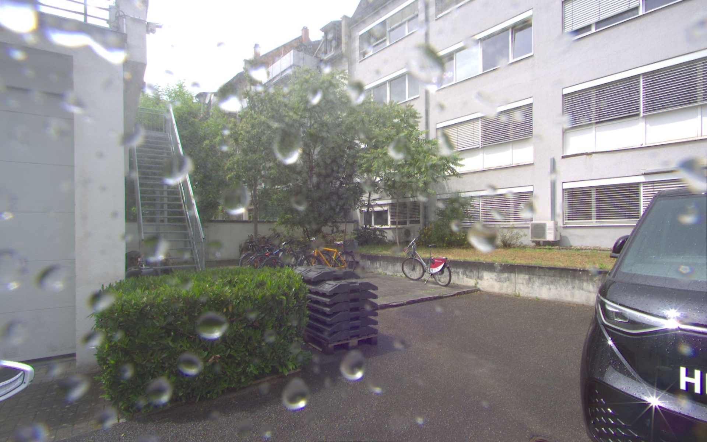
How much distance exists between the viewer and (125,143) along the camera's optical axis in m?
4.59

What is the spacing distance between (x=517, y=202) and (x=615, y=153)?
335cm

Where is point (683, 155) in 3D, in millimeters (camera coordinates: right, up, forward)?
(9049, 1903, 9922)

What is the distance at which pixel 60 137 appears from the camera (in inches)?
191

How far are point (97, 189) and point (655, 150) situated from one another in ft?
43.8

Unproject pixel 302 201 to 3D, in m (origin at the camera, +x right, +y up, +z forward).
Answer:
(-2.29, 1.13, 16.16)

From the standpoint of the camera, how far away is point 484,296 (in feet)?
26.4

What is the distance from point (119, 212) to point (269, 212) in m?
13.4

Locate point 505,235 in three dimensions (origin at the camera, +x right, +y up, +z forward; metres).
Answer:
(5.31, -0.27, 12.64)

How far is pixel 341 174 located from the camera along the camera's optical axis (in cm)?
1338

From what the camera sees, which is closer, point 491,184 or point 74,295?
point 74,295

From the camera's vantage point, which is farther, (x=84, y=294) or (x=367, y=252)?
(x=367, y=252)

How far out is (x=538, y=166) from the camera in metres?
12.9

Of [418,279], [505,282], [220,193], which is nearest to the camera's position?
[505,282]

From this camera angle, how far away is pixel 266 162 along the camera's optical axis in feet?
41.6

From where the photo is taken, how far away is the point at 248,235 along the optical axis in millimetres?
16936

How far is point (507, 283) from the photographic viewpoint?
318 inches

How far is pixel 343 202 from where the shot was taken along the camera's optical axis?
13.5 metres

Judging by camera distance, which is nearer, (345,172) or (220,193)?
(345,172)

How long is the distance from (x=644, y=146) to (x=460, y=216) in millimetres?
5625

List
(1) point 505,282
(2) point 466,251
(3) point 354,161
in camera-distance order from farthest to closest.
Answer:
(3) point 354,161
(2) point 466,251
(1) point 505,282

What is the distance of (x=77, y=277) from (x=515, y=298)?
25.5 feet

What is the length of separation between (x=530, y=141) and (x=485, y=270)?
23.2ft
